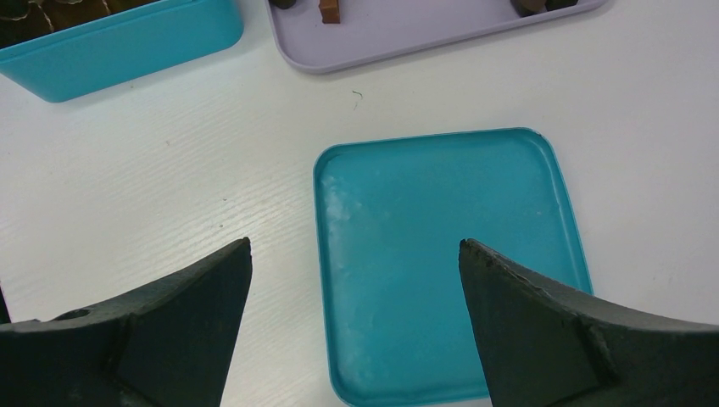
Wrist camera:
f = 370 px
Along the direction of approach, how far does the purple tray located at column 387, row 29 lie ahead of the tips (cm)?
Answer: 23.6 cm ahead.
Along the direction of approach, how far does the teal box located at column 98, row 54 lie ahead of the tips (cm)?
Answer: 18.0 cm ahead.
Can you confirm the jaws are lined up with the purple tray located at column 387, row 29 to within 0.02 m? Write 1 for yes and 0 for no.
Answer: 0
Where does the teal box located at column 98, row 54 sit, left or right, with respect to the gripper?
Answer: Confirmed: left.
